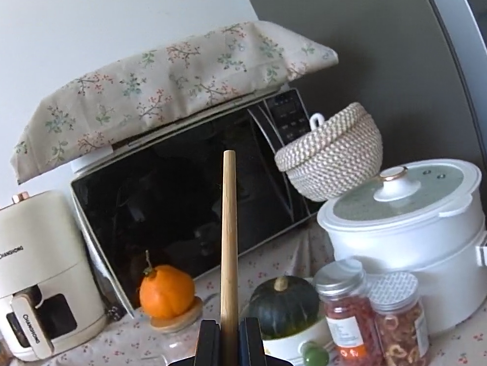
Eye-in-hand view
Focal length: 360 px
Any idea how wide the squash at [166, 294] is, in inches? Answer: It's about 3.0 in across.
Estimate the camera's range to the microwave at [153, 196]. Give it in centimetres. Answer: Maybe 59.3 cm.
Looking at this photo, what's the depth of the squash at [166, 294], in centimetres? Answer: About 48.4 cm from the camera.
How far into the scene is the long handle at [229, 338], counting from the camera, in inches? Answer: Somewhere near 4.6 in.
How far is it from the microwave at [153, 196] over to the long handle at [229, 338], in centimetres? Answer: Approximately 50.1 cm.
